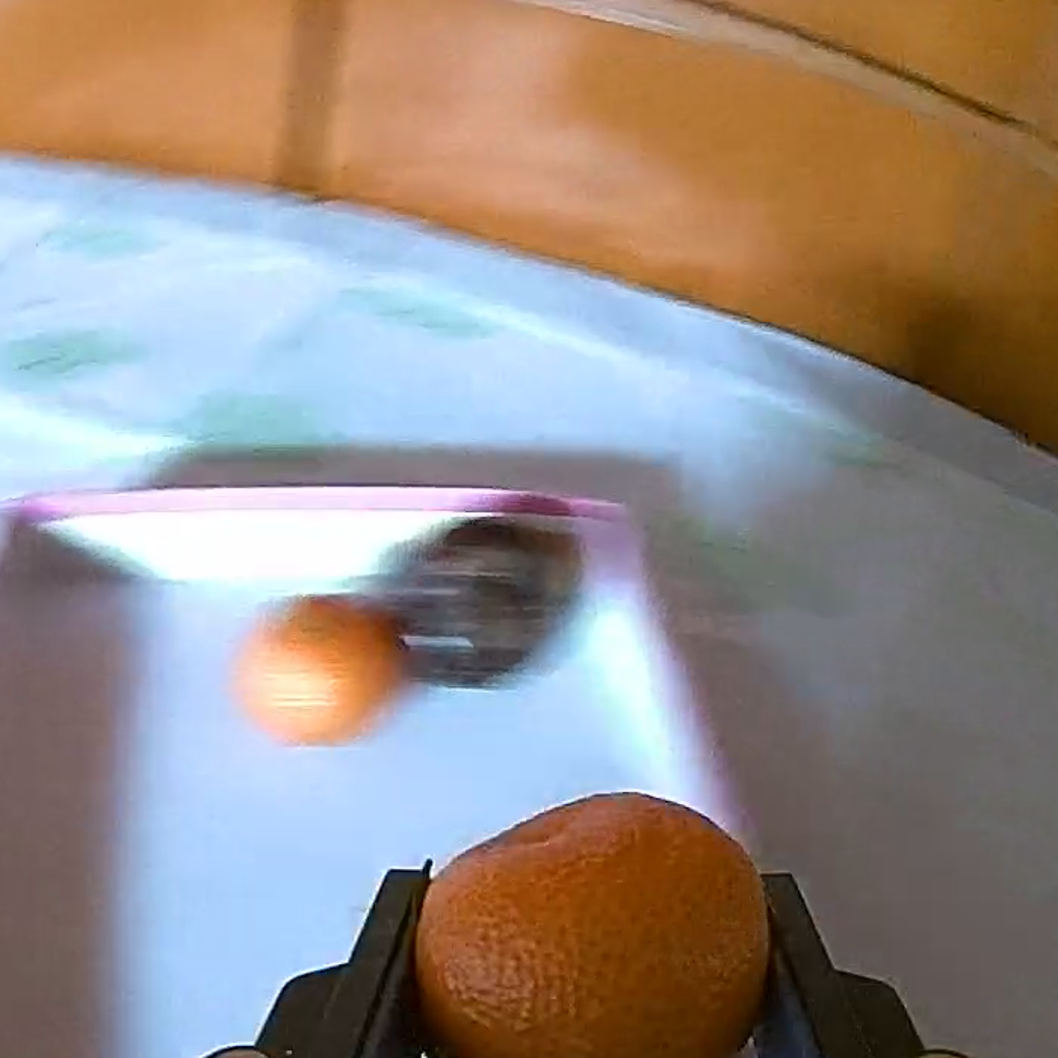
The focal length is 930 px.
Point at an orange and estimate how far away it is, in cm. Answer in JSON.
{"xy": [596, 943], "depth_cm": 9.3}
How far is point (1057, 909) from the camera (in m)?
0.259
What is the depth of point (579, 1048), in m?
0.088
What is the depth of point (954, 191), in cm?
41.5
